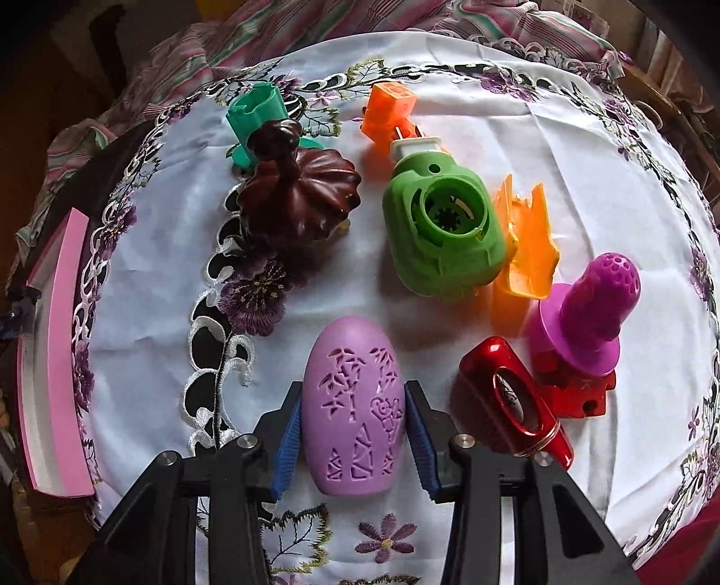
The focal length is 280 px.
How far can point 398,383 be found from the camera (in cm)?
10.7

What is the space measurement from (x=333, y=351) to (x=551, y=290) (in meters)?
0.10

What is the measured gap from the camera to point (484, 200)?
96 mm

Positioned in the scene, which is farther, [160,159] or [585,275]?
[160,159]

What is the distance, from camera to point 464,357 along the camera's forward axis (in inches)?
4.28

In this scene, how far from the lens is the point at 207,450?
0.401 ft

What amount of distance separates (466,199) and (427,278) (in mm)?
39

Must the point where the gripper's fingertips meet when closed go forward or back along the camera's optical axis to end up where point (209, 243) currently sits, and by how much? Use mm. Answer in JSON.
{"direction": "forward", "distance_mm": 29}

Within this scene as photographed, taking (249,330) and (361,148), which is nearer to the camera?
(249,330)

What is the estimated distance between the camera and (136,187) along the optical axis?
19.5 centimetres

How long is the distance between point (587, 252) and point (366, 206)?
0.470ft

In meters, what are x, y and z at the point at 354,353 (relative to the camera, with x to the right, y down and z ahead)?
(0.000, 0.015, 0.105)

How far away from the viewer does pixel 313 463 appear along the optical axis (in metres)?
0.10

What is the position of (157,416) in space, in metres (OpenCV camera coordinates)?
(-0.120, 0.062, 0.130)

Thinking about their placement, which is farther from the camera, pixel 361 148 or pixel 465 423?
pixel 361 148

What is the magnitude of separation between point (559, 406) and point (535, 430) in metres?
0.02

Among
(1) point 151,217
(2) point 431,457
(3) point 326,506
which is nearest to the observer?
(2) point 431,457

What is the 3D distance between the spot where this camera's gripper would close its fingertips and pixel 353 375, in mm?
31

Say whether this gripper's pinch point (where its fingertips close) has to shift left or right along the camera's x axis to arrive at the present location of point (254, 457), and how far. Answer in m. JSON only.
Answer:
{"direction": "left", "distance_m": 0.031}

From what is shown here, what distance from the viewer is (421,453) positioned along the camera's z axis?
0.273 feet

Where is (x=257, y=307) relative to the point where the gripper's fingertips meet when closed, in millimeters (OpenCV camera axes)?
(-53, -40, 12)

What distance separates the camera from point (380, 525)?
102mm

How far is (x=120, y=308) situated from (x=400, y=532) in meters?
0.23

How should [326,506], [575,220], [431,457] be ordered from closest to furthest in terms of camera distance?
[431,457] < [326,506] < [575,220]

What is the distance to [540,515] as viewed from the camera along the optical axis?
0.04 metres

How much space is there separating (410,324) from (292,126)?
4.11 inches

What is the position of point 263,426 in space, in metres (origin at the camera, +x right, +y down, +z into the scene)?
(-0.031, 0.039, 0.087)
